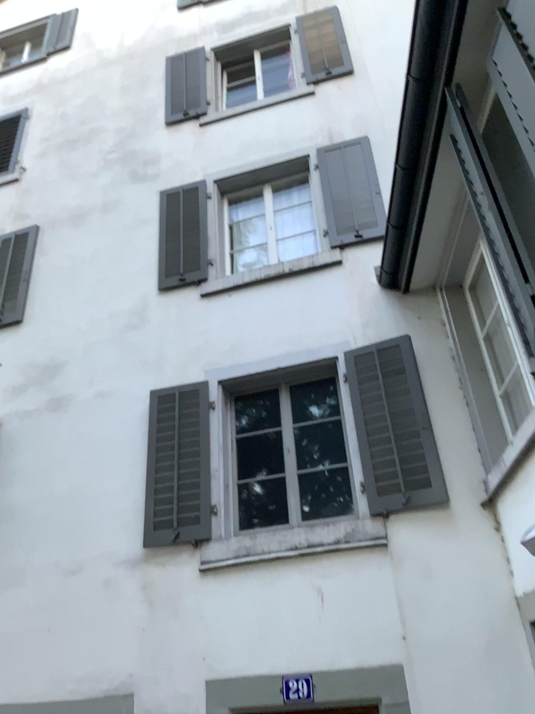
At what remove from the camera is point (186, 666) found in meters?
4.15

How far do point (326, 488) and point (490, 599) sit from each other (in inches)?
55.2

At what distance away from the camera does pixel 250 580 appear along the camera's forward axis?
432cm

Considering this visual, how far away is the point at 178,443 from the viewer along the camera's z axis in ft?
16.3

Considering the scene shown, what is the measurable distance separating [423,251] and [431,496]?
6.18ft

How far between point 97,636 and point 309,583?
164 centimetres

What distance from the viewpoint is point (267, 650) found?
13.3 feet

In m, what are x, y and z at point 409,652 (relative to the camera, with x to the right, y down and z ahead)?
(0.91, 1.92, 3.80)

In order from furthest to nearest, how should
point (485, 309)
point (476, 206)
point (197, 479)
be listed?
point (197, 479), point (485, 309), point (476, 206)

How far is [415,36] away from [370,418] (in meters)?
2.60

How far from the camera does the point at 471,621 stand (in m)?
3.78

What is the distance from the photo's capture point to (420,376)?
15.2 feet

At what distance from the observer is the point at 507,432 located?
4.11 m

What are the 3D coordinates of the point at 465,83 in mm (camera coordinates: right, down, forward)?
(1140, -1522, 3424)

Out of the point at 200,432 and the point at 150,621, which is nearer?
the point at 150,621

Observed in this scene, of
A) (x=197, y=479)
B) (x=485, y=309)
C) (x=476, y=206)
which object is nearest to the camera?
(x=476, y=206)

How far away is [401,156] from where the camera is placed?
405 centimetres

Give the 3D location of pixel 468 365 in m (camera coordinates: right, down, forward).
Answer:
(1.57, 0.12, 4.66)

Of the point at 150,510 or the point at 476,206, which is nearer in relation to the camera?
the point at 476,206

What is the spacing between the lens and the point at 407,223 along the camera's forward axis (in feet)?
14.7

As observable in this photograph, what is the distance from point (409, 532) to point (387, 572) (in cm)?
31

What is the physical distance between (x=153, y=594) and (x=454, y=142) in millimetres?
3701
